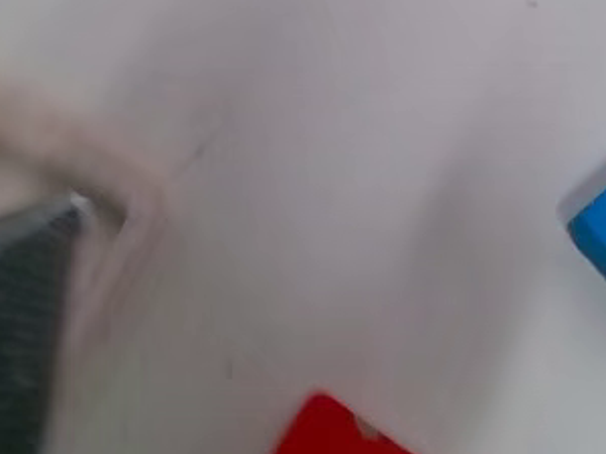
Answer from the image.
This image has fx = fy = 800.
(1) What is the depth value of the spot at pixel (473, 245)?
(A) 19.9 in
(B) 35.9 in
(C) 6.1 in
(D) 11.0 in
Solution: (C) 6.1 in
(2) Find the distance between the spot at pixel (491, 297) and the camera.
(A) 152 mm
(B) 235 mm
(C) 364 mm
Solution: (A) 152 mm
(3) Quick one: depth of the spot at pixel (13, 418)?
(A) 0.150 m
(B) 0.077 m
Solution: (B) 0.077 m
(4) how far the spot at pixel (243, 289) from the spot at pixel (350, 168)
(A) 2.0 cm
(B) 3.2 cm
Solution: (B) 3.2 cm
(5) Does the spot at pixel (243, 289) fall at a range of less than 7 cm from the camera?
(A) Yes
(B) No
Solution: (B) No
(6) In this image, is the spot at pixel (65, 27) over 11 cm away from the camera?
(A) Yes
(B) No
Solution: (A) Yes
